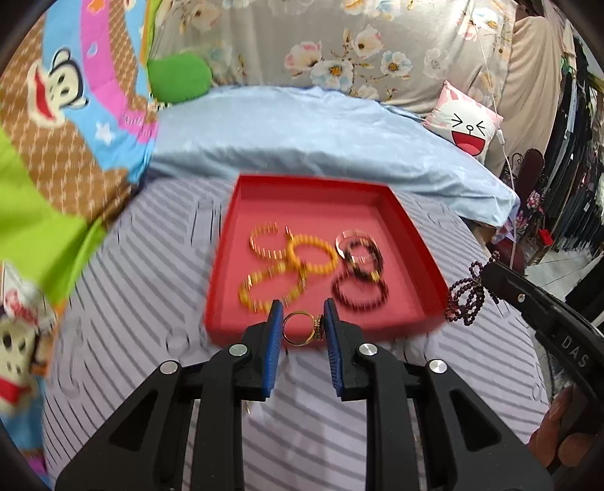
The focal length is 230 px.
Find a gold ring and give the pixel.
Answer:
(317, 326)

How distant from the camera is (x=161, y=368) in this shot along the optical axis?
6.3cm

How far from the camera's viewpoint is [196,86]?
2.587 feet

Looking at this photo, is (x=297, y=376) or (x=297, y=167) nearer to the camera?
(x=297, y=376)

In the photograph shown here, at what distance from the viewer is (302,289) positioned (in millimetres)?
251

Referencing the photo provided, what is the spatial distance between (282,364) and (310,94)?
111.9 centimetres

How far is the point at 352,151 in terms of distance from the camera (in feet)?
1.620

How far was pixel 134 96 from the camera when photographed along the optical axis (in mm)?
455

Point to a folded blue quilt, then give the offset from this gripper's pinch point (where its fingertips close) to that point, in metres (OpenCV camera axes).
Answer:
(321,128), offset (0.053, -0.356, 0.454)

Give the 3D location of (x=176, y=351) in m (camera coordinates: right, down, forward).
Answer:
(-0.121, 0.102, 0.184)

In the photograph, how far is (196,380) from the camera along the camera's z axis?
2.60 inches

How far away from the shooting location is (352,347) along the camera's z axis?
8.1cm

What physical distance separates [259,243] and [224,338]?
0.475 ft

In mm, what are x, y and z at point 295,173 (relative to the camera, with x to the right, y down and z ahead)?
(-15, -154, 483)

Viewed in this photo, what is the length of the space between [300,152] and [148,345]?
1.418 feet

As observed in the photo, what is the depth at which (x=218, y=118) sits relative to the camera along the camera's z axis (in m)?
0.570

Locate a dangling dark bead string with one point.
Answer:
(466, 298)

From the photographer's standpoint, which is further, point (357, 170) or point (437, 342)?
point (357, 170)

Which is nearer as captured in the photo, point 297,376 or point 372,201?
point 297,376

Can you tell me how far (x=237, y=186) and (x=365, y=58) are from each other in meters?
1.091

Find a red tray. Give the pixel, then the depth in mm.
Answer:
(313,181), 347 mm
